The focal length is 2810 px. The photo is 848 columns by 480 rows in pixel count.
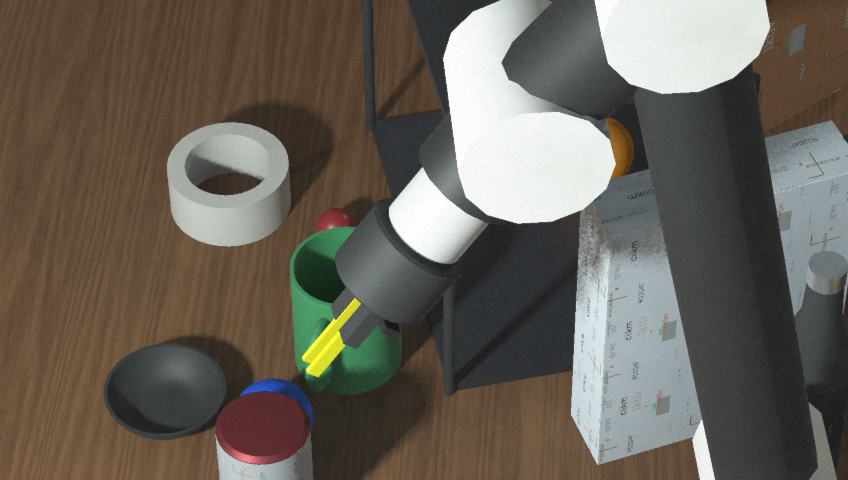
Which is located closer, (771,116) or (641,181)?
(641,181)

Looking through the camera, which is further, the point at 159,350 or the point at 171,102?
the point at 171,102

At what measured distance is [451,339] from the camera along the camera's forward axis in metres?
2.296

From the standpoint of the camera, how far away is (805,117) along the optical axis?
8.453 feet

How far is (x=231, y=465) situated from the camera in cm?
217.7

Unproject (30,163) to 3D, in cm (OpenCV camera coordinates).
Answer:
(-35.6, -6.9, 254.2)

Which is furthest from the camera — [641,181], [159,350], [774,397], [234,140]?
[234,140]

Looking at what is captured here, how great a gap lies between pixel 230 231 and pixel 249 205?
3.4 centimetres

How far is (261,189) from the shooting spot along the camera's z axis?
8.036 ft

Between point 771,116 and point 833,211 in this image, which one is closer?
point 833,211

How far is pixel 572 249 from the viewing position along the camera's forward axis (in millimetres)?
2452

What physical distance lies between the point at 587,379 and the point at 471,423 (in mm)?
122

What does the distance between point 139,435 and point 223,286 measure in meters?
0.197

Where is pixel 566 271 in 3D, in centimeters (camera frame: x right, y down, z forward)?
(12.4, 2.7, 243.4)

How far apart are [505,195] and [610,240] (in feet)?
0.871

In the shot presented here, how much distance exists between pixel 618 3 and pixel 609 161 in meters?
0.176

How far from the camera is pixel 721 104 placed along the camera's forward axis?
5.848 feet

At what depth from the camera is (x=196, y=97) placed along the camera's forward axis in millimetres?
2601

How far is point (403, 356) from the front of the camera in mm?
2378

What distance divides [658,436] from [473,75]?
54.5 centimetres

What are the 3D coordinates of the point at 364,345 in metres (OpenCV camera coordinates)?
(-0.049, 0.087, 2.309)

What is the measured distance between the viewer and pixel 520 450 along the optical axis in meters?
2.306

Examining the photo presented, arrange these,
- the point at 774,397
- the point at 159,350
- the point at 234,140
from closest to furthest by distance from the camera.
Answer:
the point at 774,397
the point at 159,350
the point at 234,140
